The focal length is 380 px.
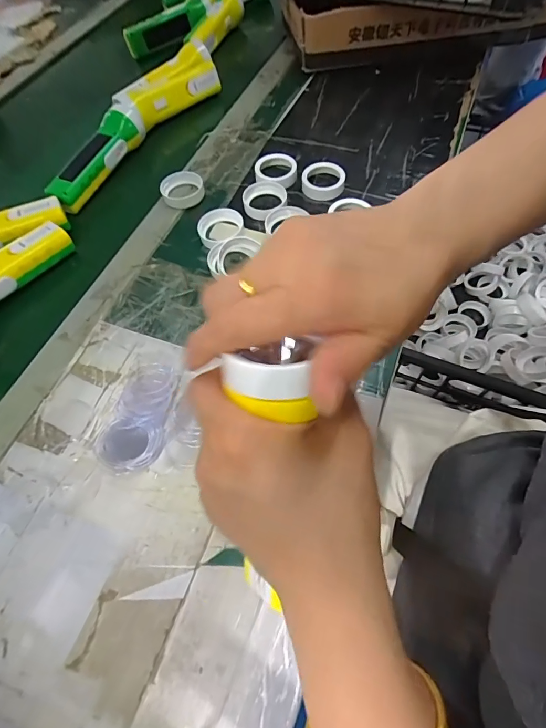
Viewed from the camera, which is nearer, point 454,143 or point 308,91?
point 454,143

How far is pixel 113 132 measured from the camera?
0.50 meters

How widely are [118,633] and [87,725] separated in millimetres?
50

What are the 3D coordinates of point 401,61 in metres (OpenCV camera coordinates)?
(0.202, -0.475, 0.597)

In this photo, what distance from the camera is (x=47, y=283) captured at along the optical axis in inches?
17.57

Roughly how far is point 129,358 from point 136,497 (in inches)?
5.39

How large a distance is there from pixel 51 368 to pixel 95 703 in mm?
274

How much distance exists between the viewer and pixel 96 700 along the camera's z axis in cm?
25.4

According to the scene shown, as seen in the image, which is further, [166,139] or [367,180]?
[166,139]

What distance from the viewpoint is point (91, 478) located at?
327mm

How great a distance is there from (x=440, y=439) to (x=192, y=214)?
401mm

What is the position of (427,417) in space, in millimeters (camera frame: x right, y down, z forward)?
(180, 63, 442)

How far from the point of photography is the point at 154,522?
0.31 meters

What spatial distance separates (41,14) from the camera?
0.78 meters

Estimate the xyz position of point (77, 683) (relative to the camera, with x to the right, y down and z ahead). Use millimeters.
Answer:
(-133, 218, 260)

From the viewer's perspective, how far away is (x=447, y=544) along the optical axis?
312mm

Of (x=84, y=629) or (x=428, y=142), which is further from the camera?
(x=428, y=142)

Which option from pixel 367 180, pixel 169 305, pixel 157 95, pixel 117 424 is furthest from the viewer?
pixel 157 95

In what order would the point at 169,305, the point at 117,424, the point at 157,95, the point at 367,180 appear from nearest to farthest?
the point at 117,424 < the point at 169,305 < the point at 367,180 < the point at 157,95

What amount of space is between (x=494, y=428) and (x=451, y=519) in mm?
141

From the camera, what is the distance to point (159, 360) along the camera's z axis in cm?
37.8

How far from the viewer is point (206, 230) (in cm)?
44.9

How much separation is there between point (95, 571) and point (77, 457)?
9.6 centimetres
